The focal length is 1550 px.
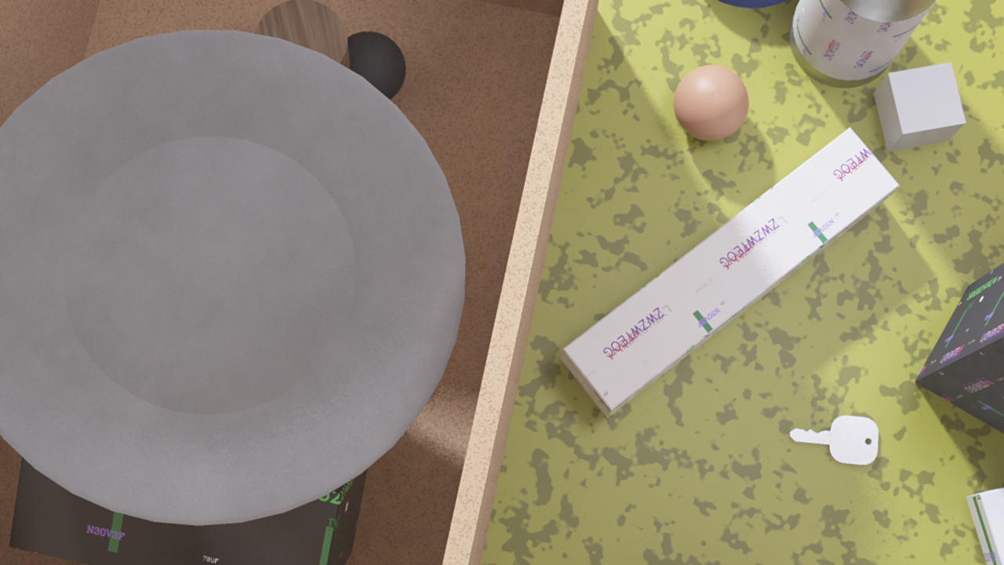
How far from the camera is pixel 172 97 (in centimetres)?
65.9

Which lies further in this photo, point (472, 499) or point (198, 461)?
point (198, 461)

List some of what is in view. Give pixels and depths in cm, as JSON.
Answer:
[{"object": "plate", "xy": [218, 277], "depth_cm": 69.2}, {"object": "box", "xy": [728, 272], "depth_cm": 84.8}]

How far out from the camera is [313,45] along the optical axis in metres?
0.836

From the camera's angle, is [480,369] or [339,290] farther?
[480,369]

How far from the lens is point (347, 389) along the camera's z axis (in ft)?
2.343

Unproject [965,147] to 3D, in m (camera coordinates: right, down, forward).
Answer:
(0.269, -0.078, 0.901)

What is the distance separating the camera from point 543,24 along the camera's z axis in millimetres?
914

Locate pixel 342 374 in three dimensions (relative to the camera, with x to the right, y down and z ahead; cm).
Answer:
(-7.4, 4.2, 71.4)

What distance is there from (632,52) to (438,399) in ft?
0.769

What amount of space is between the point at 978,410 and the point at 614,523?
0.210 metres

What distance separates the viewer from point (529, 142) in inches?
35.45

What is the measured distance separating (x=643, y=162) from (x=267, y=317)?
287 mm

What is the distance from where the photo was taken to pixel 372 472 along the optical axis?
0.864m

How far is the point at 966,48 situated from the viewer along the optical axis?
91.3cm

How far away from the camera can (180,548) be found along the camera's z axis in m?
0.763

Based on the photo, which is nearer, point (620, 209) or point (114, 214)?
point (114, 214)

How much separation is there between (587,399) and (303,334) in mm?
221
